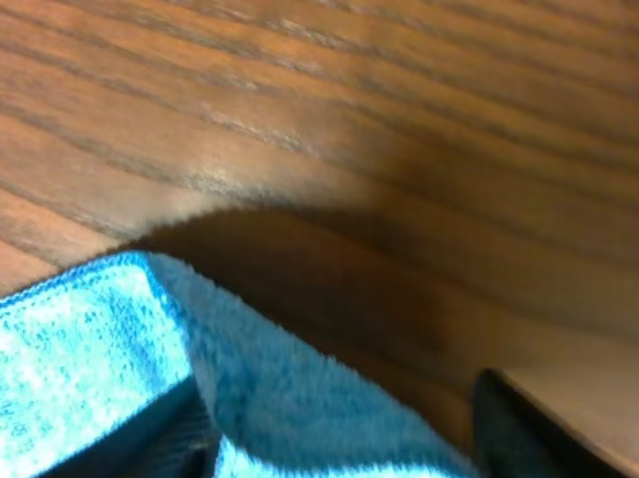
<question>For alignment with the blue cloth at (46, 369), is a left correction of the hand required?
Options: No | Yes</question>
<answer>Yes</answer>
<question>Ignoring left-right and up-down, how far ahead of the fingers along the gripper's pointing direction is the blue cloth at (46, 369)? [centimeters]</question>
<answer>1.8 cm</answer>
